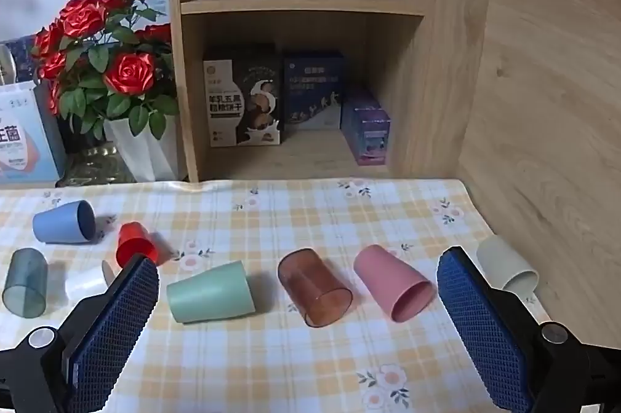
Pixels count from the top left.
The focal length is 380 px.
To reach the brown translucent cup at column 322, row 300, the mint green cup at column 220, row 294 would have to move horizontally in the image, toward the right.
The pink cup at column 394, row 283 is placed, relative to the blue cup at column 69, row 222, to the right in this shot.
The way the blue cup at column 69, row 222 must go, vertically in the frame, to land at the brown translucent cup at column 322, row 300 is down.
